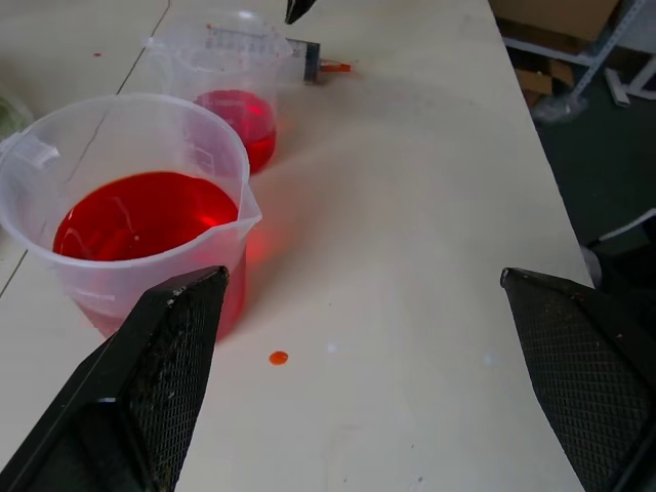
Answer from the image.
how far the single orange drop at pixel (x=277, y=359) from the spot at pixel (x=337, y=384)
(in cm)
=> 3.7
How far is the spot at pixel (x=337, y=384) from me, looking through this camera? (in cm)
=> 22.8
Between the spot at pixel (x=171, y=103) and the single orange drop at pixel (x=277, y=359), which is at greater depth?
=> single orange drop at pixel (x=277, y=359)
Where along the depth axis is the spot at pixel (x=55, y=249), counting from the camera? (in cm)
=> 18.6
